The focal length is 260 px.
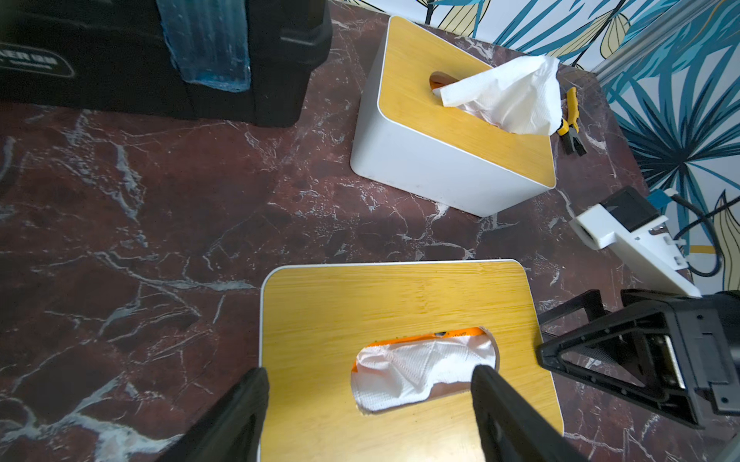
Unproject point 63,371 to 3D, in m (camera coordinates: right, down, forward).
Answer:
(-0.206, 0.089, 0.174)

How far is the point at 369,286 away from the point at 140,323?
6.99 inches

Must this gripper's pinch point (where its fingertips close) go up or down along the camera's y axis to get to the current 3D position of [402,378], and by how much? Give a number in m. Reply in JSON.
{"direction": "down", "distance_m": 0.035}

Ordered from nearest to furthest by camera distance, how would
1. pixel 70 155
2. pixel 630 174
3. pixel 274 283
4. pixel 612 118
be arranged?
1. pixel 274 283
2. pixel 70 155
3. pixel 630 174
4. pixel 612 118

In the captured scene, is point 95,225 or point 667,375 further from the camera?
point 95,225

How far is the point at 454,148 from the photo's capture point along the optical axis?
0.236m

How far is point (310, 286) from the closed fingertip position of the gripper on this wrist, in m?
0.072

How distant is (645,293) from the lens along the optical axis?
208mm

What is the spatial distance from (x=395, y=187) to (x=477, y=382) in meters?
0.241

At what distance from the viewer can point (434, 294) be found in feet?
0.603

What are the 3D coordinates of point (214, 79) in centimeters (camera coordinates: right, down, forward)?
(-11.6, -10.5, 19.3)

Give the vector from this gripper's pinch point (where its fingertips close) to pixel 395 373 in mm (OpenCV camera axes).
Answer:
(16, 32, 65)

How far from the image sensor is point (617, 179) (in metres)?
0.523

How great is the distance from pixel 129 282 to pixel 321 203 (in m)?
0.168

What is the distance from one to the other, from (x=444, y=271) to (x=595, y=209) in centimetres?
14.8

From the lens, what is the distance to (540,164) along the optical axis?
0.909 ft

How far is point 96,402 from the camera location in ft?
0.575

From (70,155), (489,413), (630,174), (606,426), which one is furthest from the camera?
(630,174)

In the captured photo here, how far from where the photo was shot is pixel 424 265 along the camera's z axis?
0.615ft

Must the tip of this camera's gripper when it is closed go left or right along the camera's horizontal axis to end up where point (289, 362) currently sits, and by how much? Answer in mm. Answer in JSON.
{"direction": "left", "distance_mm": 43}

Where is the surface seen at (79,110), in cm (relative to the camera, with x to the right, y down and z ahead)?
(-24.7, -9.5, 22.0)

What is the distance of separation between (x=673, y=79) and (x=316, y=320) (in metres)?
0.893

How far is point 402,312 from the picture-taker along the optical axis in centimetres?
17.2

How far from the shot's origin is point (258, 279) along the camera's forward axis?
233 millimetres

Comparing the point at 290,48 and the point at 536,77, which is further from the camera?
the point at 536,77

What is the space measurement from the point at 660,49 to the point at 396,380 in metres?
0.901
